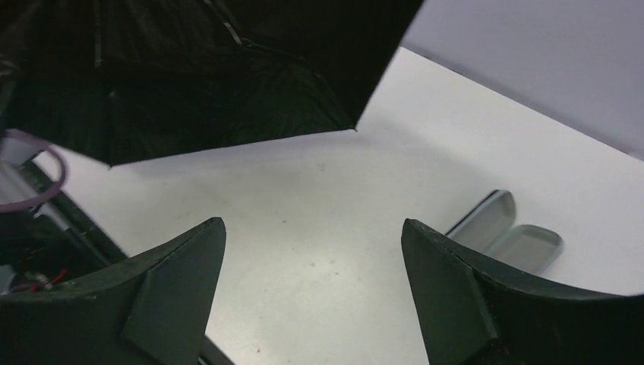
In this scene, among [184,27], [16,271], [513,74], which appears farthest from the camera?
[513,74]

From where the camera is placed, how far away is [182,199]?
0.63m

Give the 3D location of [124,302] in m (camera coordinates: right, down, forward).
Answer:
(-0.042, 0.026, 0.071)

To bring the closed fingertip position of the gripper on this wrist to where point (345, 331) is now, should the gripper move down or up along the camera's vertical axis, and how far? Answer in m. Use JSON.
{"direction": "down", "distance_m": 0.215}

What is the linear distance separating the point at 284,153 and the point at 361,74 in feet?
0.80

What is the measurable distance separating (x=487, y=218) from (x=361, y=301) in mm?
248

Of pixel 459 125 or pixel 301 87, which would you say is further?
pixel 459 125

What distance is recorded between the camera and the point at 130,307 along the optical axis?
0.07 m

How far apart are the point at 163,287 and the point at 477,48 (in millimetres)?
727

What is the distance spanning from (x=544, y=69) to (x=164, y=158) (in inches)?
29.54

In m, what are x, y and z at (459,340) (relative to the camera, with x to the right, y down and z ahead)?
(0.038, 0.043, 0.089)

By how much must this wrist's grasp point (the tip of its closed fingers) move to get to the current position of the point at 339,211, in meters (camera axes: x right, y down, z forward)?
(0.038, 0.034, 0.448)

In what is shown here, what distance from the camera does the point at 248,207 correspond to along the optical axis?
2.014 ft

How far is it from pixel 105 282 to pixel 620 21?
675 millimetres

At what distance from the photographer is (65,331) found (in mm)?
54

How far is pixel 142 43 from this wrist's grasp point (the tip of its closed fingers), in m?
0.42

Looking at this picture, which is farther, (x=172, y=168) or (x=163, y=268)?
(x=172, y=168)

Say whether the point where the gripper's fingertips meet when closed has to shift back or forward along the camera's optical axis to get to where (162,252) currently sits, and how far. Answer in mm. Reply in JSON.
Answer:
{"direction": "back", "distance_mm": 52}

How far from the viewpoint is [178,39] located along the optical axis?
1.454 ft

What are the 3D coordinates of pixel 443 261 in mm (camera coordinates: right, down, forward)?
(38, 24, 100)

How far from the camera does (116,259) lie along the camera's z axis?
0.59 meters

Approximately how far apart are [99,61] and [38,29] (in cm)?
16.5

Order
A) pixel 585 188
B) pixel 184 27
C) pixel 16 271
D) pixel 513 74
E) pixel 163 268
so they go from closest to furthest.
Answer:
pixel 163 268 < pixel 184 27 < pixel 16 271 < pixel 585 188 < pixel 513 74

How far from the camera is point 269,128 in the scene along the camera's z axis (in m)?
0.60

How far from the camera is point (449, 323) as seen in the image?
0.10 metres

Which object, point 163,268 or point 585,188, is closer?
point 163,268

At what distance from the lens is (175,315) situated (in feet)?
0.31
